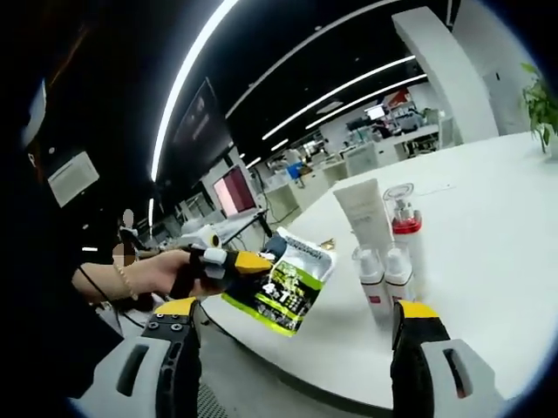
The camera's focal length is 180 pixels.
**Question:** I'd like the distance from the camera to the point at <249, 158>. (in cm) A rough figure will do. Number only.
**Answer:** 554

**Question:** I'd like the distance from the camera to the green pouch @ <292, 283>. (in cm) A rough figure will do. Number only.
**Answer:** 23

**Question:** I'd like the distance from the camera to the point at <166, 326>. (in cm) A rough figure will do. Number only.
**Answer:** 6

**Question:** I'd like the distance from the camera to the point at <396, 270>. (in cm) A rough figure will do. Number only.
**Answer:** 17

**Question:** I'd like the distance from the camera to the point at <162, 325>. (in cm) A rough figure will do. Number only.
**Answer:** 6

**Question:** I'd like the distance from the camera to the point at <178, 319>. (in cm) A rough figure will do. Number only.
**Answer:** 7

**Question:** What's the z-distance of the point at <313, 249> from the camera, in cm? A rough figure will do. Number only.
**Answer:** 28

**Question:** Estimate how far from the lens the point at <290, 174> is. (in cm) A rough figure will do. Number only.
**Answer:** 330

